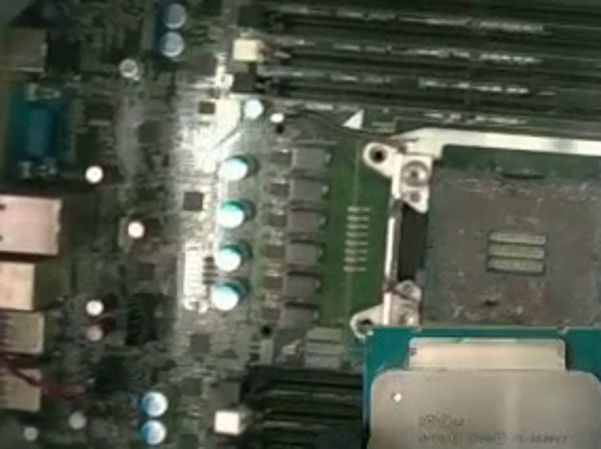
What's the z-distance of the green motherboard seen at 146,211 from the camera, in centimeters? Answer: Depth: 28 centimeters.
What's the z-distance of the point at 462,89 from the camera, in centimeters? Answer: Depth: 26 centimeters.
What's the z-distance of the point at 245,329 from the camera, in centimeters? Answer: Depth: 28 centimeters.
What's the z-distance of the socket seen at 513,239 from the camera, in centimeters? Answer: Depth: 26 centimeters.
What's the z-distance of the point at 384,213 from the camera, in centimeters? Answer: Depth: 27 centimeters.
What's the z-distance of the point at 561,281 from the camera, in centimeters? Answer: Depth: 26 centimeters.
